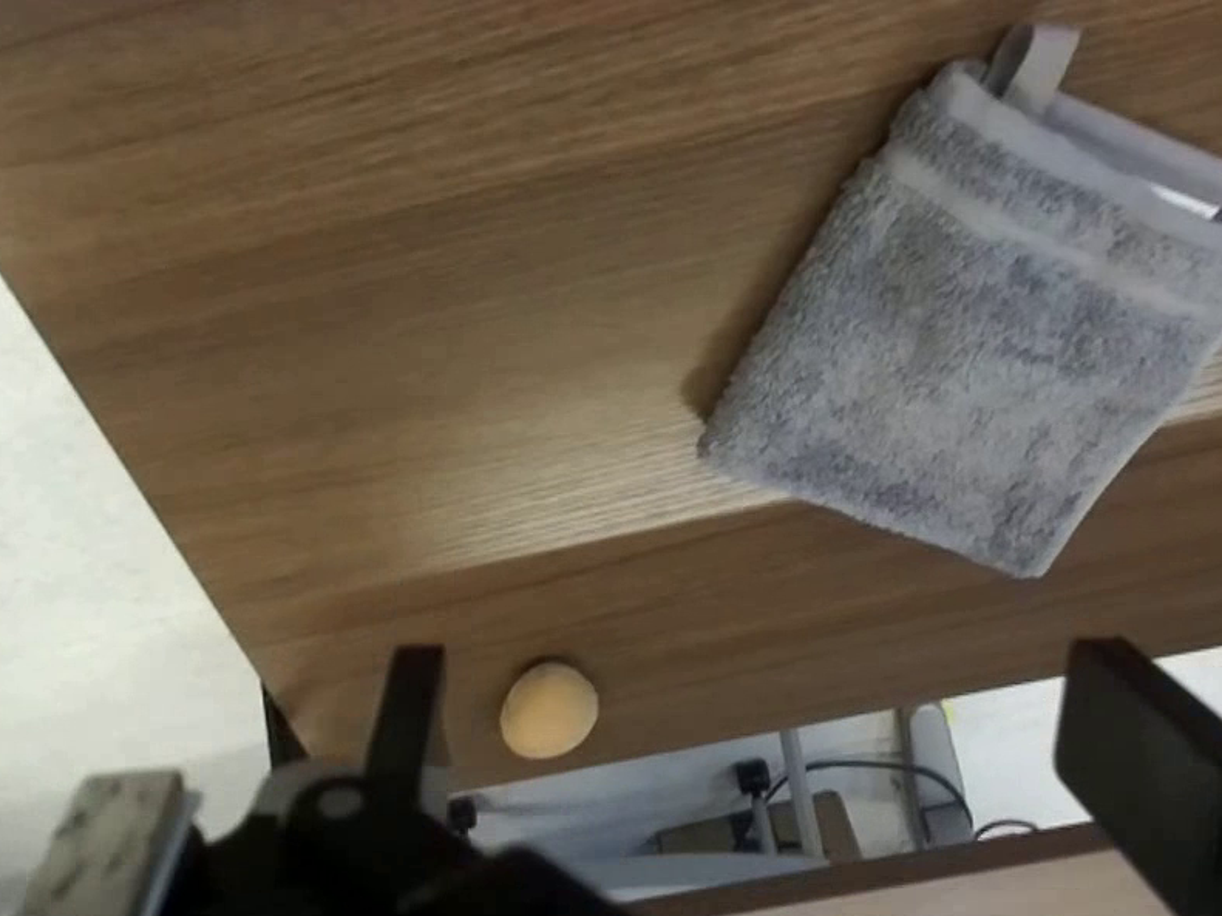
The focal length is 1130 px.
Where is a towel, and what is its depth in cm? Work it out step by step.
Location: (1040, 264)
Endpoints: (856, 518), (1137, 127)
Size in the image = √((1137 − 856)² + (518 − 127)²) = 481 px
Physical size ≈ 17.6 cm
Depth = focal length × physical size / size in the image = 1130 × 17.6 / 481 = 41.3 cm
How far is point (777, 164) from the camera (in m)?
0.395
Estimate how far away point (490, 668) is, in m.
0.565
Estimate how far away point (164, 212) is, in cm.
39.6
